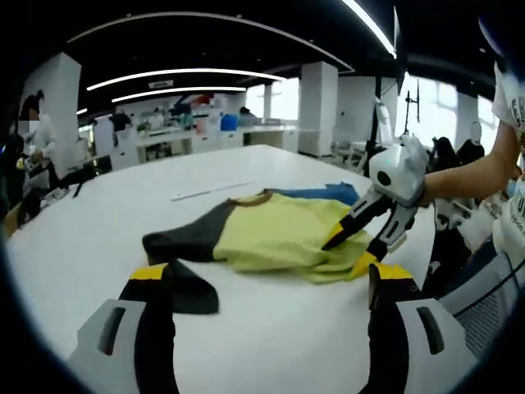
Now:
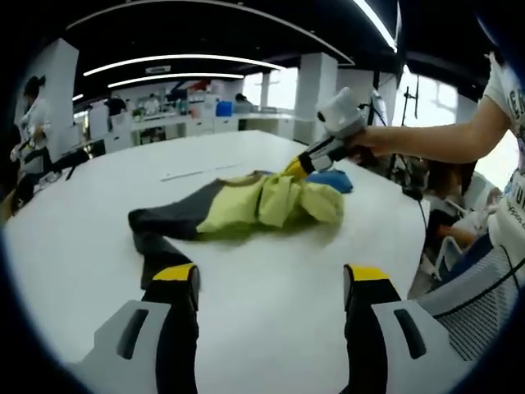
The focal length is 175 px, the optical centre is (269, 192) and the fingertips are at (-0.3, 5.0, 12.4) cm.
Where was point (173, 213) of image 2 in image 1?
[188, 235]
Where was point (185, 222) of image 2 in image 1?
[201, 244]
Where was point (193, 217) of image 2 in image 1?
[208, 239]
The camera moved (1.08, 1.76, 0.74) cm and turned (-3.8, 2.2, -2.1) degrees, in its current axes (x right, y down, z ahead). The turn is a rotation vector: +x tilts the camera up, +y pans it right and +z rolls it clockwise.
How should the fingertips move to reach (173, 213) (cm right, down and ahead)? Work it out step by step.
Match in image 1: (188, 235)
Lens distortion: too large to triangulate
Depth: about 29.4 cm
Right of the camera: about -18.3 cm
Down from the camera: about 3.9 cm
Offset = (right, down, depth) - fingertips = (-18.3, 3.9, 29.4) - (-0.3, 5.0, 12.4) = (-18.0, -1.1, 17.0) cm
Would closing now pinch that exact spot? no
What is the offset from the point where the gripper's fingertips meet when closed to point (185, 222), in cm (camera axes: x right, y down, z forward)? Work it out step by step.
Match in image 1: (201, 244)
Lens distortion: small
Without the rotation = (201, 244) rotated by (3.8, -2.2, 2.1) degrees = (193, 230)
Shift in x = 193 - 185 = 8 px, too small to triangulate
Depth: about 27.5 cm
Right of the camera: about -14.6 cm
Down from the camera: about 5.1 cm
Offset = (right, down, depth) - fingertips = (-14.6, 5.1, 27.5) - (-0.3, 5.0, 12.4) = (-14.3, 0.1, 15.1) cm
Would closing now pinch that exact spot? no
